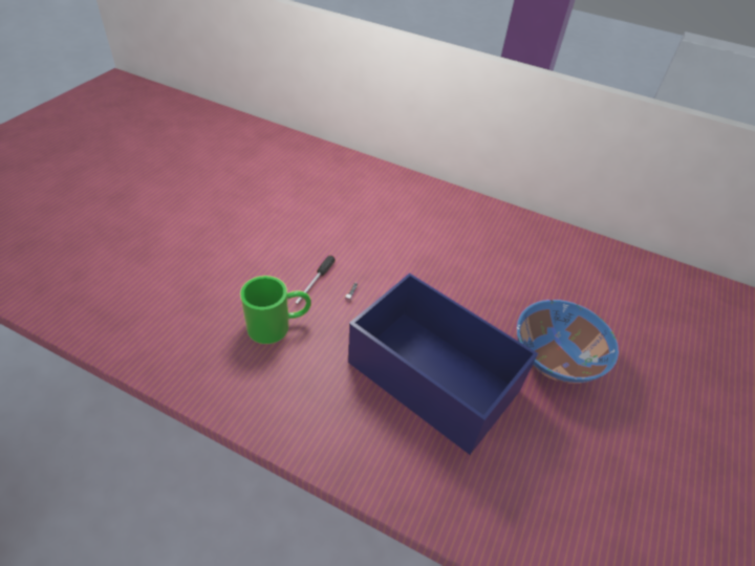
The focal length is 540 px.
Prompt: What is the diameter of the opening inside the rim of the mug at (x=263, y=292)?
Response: 6.1 centimetres.

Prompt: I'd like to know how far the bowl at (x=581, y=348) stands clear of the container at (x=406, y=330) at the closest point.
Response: 1.4 centimetres.

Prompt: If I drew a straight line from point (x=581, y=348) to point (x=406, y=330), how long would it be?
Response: 29.0 centimetres.

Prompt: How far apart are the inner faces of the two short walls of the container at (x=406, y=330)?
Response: 22.4 centimetres.

